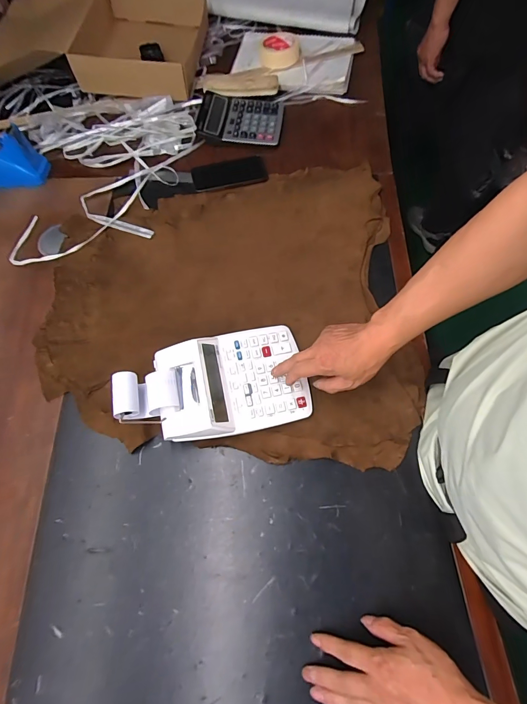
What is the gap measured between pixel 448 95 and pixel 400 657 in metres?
1.93

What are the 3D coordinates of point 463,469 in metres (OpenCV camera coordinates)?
(0.175, 0.103, 0.305)

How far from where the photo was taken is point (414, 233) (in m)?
1.73

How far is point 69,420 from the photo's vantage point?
556mm

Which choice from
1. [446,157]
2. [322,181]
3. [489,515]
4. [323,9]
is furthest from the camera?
[446,157]

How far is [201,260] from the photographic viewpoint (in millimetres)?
666

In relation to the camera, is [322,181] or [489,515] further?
[322,181]

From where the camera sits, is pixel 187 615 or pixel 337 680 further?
pixel 187 615

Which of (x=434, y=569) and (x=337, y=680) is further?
(x=434, y=569)

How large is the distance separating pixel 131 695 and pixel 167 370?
40.2 centimetres

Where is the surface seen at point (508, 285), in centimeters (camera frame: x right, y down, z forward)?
(26.0, -7.1, 37.1)

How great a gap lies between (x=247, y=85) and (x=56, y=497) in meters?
0.97

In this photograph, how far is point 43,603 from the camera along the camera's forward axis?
0.47 m

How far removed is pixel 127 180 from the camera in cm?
76.8

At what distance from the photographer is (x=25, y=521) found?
0.50m

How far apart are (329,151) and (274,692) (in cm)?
95.5

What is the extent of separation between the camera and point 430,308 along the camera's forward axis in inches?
15.65

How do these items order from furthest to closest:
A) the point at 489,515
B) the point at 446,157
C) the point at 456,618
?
the point at 446,157
the point at 456,618
the point at 489,515

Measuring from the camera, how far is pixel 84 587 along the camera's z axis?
46.8 cm

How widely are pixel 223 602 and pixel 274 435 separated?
223 mm

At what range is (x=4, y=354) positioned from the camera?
631mm

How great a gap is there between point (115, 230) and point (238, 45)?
71.4 cm

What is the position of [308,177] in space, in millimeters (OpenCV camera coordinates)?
(96, -374, 747)
